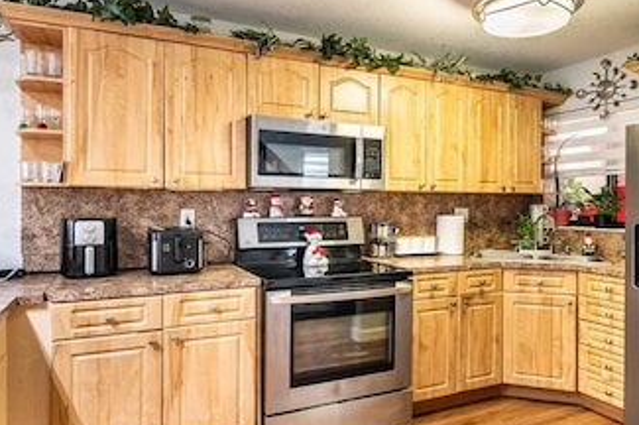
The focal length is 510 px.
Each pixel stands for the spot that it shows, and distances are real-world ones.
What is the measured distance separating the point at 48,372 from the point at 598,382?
3057 millimetres

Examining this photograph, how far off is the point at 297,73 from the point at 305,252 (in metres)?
1.14

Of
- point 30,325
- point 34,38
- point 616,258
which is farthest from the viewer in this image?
point 616,258

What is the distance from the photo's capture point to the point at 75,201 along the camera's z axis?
3.04 metres

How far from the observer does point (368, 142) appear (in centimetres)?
330

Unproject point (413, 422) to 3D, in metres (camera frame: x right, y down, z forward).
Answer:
(0.61, 1.30, 3.13)

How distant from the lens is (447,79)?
11.9ft

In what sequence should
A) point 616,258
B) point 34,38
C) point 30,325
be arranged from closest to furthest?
point 30,325 < point 34,38 < point 616,258

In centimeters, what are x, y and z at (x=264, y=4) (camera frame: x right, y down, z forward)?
(-31, -124, 304)

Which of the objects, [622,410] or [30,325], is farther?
[622,410]

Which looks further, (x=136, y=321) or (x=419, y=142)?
(x=419, y=142)

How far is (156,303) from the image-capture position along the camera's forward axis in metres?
2.53

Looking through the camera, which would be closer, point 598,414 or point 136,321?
point 136,321

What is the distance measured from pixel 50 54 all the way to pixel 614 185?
3.78 metres

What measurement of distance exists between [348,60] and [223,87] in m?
0.83

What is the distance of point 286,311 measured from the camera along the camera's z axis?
2694mm

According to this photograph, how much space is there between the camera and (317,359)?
2.80 m

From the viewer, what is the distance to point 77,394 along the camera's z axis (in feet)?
7.91

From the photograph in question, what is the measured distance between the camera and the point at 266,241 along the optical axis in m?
3.30

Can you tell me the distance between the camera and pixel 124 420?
248 cm

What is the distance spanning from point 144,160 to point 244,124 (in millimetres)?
594

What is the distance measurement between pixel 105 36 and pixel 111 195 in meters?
0.89

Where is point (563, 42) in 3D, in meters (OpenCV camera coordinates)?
(1.80, -1.24, 3.49)
